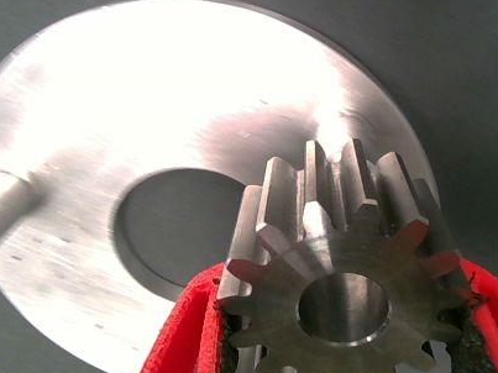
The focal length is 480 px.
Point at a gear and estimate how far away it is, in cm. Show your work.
Position in the image: (304, 263)
Opposite edges: (247, 324), (426, 219)
Size in the image = √((426 - 247)² + (324 - 219)²) = 208 px
True size ≈ 3.4 cm
Depth = focal length × true size / size in the image = 480 × 3.4 / 208 = 7.8 cm
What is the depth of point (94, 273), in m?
0.151
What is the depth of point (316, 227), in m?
0.073
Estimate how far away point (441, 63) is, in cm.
12.3
